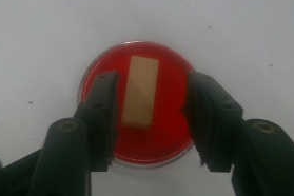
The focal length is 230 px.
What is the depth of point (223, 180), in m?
0.143
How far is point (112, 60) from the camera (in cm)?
14.4
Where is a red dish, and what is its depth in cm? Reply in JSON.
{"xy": [167, 96], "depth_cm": 14.2}
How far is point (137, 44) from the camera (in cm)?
14.7
